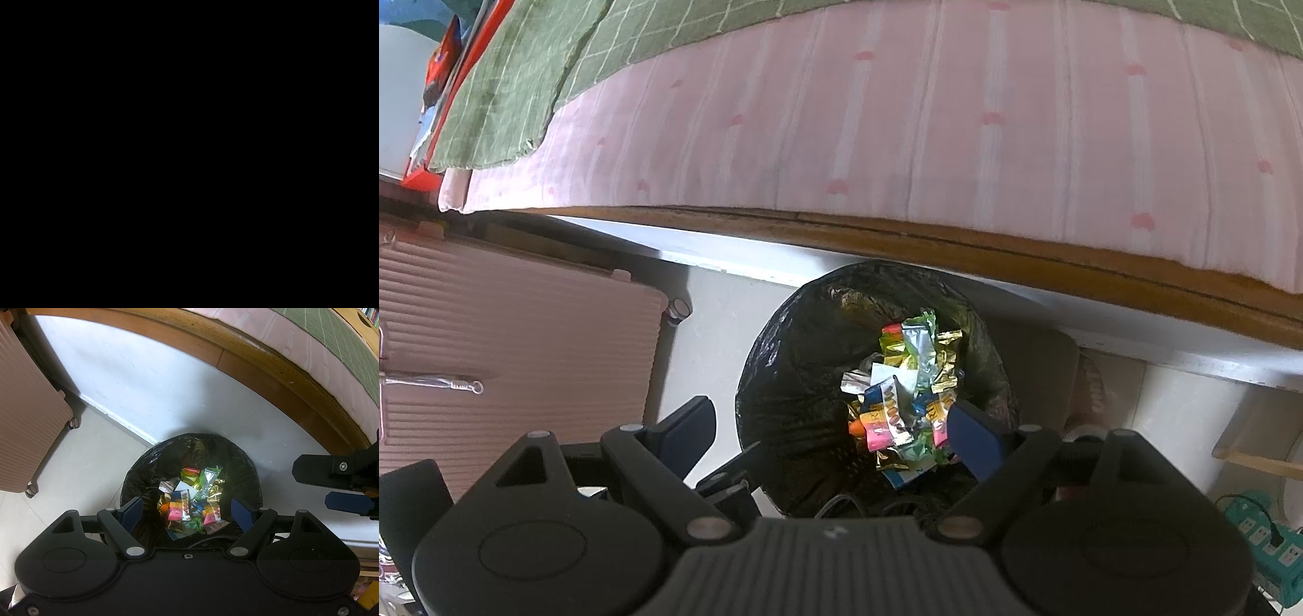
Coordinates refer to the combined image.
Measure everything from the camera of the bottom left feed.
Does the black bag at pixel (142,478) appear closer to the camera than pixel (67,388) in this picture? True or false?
true
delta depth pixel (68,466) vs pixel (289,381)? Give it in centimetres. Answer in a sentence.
Pixel (68,466) is farther by 54.8 cm.
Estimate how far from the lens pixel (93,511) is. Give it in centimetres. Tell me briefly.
Maybe 64.8 cm.
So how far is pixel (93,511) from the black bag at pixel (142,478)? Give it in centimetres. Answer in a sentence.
It comes to 44.5 cm.
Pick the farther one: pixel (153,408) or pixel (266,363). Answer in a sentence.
That would be pixel (153,408).
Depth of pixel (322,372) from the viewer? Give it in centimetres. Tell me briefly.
11.2 cm, roughly.
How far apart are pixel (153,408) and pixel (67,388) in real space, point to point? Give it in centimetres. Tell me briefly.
Close to 59.8 cm.
